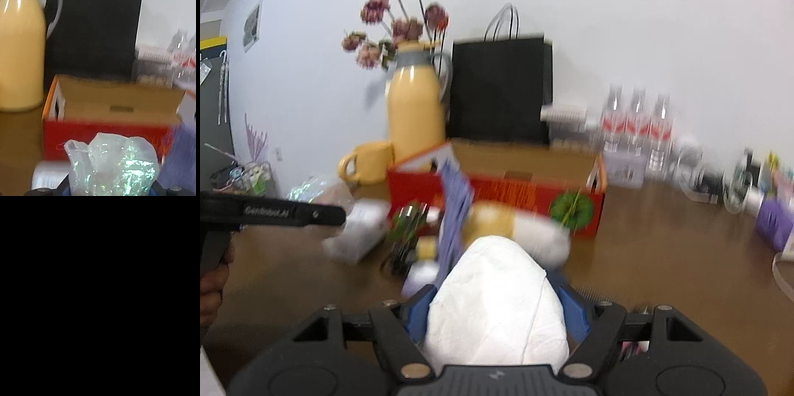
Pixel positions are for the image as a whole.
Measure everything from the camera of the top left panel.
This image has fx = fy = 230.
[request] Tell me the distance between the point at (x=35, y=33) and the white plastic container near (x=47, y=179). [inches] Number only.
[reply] 13.5
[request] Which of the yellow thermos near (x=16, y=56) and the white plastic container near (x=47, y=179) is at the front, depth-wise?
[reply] white plastic container
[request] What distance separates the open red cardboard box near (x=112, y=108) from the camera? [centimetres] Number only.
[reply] 55.7
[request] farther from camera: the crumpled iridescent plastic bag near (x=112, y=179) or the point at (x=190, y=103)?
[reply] point at (x=190, y=103)
